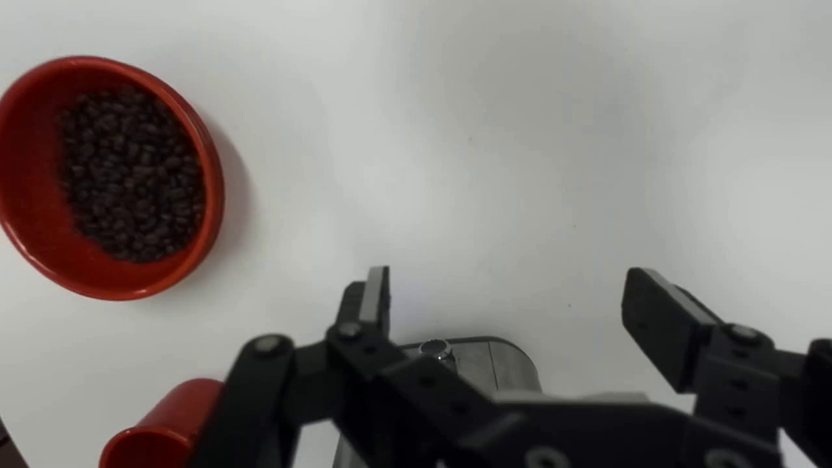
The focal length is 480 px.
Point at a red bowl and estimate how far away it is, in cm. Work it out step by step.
Position in the image: (33, 195)
Edges: (112, 60), (112, 300)
Span in the image = 300 - 60 = 240 px
Actual span ≈ 16.7 cm
Depth = focal length * actual span / span in the image = 480 * 16.7 / 240 = 33.4 cm
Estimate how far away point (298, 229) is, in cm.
39.3
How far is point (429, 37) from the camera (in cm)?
34.9
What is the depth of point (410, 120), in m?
0.36
